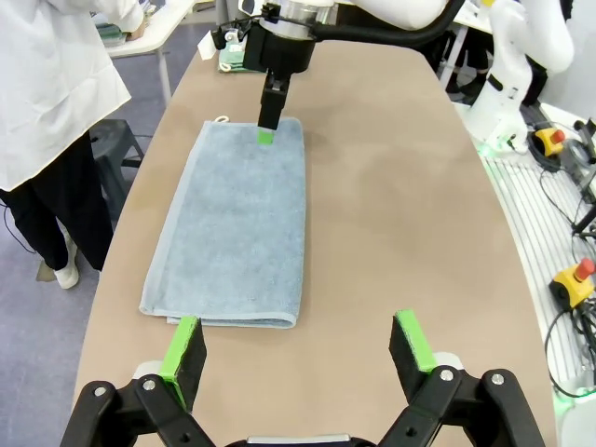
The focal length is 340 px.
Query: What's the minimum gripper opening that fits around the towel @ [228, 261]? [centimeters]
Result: Approximately 19 cm.
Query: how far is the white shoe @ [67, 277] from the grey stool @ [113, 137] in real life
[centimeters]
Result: Approximately 61 cm.
